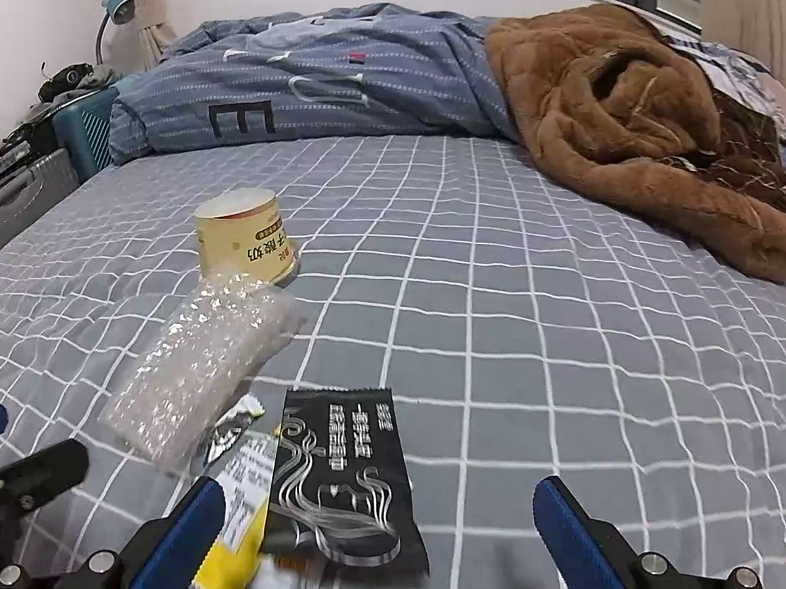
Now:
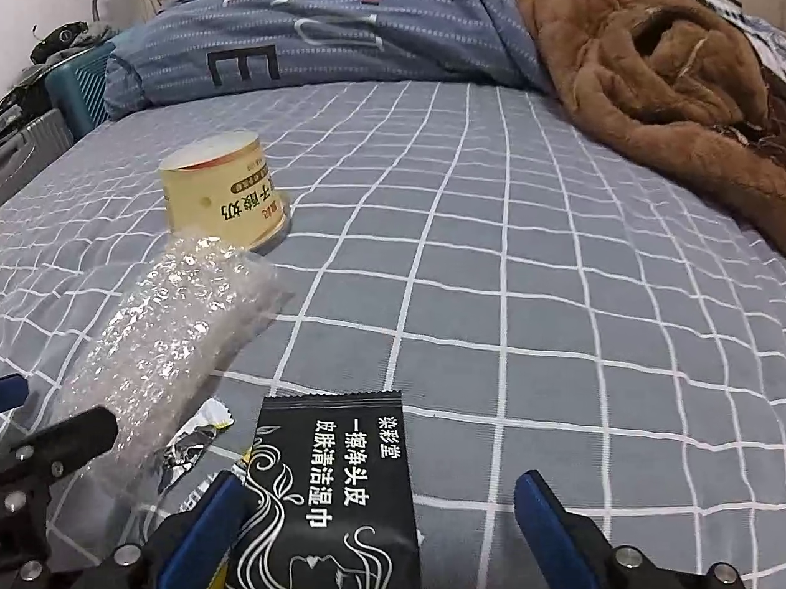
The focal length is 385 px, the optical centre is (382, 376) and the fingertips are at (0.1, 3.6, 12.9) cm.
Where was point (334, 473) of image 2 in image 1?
[345, 437]
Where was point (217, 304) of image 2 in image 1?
[250, 324]
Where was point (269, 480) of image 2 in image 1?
[298, 441]
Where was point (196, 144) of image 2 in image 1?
[220, 197]
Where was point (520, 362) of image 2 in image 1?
[481, 363]
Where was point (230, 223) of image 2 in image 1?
[254, 263]
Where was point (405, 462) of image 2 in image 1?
[396, 433]
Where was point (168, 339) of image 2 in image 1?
[213, 350]
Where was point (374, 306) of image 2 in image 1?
[369, 327]
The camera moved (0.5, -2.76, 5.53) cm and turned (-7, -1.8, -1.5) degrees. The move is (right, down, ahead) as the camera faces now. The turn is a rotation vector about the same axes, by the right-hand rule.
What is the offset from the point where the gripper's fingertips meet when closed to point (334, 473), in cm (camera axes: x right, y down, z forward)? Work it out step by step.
In image 1: (345, 437)
Lens distortion: small
Without the rotation = (345, 437) rotated by (7, 1.8, 1.5) degrees = (357, 389)
Shift in y = 389 − 473 = -84 px
Pixels from centre = 389 − 376 = 13 px
Depth = (focal length × move down − pixels from centre × move ahead) ÷ shift = (385 × (-2.76) − 13 × 5.53) ÷ (-84) = (-1062.6 − 71.89) ÷ (-84) = -1134.49 ÷ (-84) = 13.5 cm
Right of the camera ≈ -1.8 cm
Down from the camera ≈ 3.5 cm
From the fingertips = (right, down, depth) − fingertips = (-1.8, 3.5, 13.5) − (0.1, 3.6, 12.9) = (-1.9, -0.1, 0.6) cm
Between the fingers? maybe
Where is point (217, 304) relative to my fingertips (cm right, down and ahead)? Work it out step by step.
In image 1: (250, 324)
Lens distortion: too large to triangulate
Depth ≈ 16.9 cm
Right of the camera ≈ -7.9 cm
Down from the camera ≈ -3.5 cm
From the fingertips = (right, down, depth) − fingertips = (-7.9, -3.5, 16.9) − (0.1, 3.6, 12.9) = (-8.0, -7.1, 4.0) cm
Between the fingers? no
